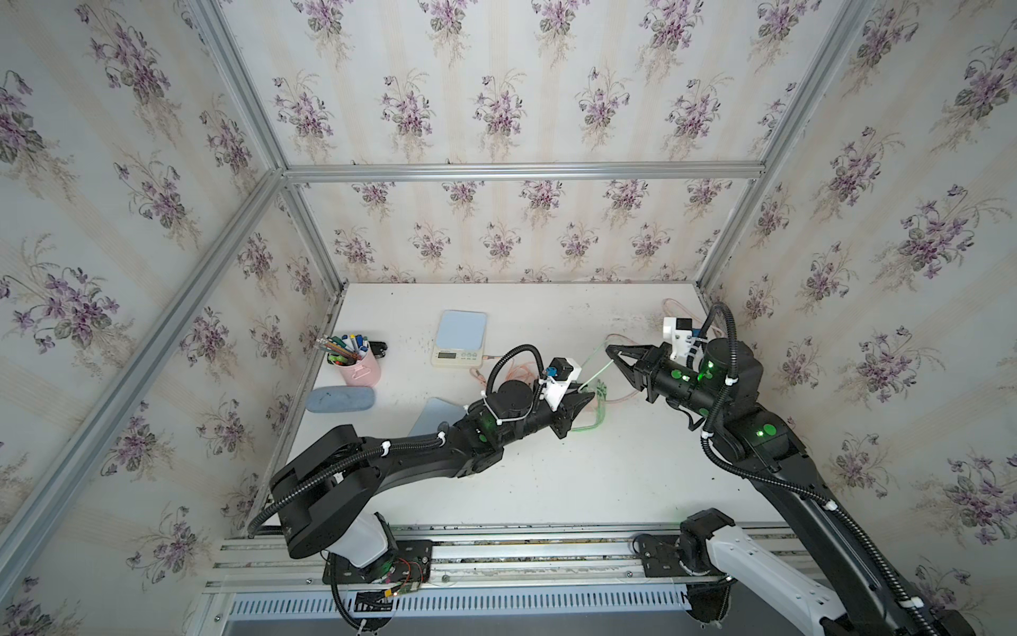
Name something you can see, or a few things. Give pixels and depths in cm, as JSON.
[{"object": "aluminium enclosure frame", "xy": [760, 173], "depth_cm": 96.0}, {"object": "coloured pens", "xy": [345, 349], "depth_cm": 94.0}]
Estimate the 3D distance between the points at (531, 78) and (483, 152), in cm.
19.4
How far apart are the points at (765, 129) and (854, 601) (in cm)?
93.0
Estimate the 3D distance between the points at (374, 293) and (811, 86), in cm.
119.6
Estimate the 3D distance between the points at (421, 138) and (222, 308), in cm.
56.8
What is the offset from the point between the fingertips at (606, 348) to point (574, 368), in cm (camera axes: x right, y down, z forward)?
-6.2, 3.1, -3.1
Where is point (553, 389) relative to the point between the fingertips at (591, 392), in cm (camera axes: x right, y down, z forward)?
-8.3, -2.0, -8.2
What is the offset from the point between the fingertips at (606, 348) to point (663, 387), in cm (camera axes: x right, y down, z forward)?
6.6, 5.3, -8.5
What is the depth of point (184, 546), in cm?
68.0
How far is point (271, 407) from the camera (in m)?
0.931
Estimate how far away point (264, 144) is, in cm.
87.2
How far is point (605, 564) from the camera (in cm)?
74.4
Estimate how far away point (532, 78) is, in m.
0.847
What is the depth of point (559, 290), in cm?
121.6
